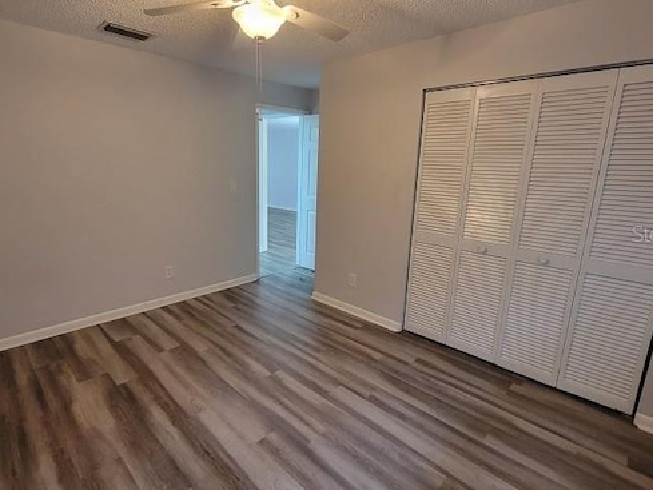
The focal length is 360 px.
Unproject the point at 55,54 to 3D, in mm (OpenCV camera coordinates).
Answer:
(-1928, -1356, 2360)

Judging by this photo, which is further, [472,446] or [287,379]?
[287,379]

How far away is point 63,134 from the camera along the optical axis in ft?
8.19

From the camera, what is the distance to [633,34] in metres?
1.87

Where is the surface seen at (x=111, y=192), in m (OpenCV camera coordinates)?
(-1.80, -0.44, 2.84)

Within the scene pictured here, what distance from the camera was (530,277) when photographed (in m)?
2.38

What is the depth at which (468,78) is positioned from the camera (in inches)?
95.7

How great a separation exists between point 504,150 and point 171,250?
2.90 metres

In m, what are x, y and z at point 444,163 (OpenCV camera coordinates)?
(0.84, -0.60, 2.62)

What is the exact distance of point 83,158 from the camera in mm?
2626

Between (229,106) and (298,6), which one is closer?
(298,6)

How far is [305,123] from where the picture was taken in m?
4.42

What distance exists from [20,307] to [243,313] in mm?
1690

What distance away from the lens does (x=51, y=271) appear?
8.57ft

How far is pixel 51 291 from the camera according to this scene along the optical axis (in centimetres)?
264

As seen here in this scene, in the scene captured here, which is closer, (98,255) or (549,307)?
(549,307)

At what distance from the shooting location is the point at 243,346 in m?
2.73

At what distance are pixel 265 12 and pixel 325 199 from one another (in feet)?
6.55

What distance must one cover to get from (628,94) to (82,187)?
11.7ft

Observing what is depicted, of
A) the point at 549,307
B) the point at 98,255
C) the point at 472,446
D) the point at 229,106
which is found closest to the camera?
the point at 472,446

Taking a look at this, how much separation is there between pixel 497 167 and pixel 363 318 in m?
1.67

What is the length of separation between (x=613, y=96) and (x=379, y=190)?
1.53 m

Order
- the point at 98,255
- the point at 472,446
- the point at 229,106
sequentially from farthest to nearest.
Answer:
the point at 229,106 > the point at 98,255 > the point at 472,446
